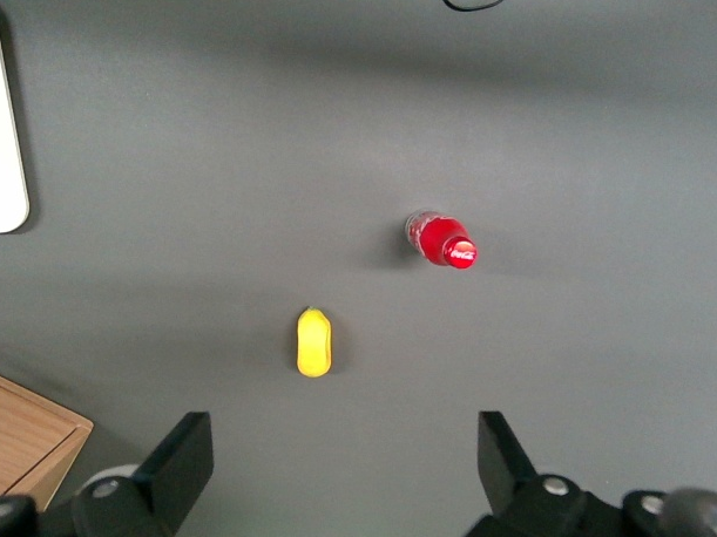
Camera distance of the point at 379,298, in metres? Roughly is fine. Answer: Roughly 0.62 metres from the viewpoint.
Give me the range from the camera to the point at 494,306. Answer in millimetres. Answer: I'd estimate 631 millimetres.
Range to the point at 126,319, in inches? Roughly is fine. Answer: About 24 inches.
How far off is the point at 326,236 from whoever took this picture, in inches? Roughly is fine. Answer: About 24 inches.
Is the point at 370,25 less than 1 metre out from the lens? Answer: yep
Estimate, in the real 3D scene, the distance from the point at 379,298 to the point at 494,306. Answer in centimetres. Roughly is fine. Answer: They're about 16 centimetres apart.
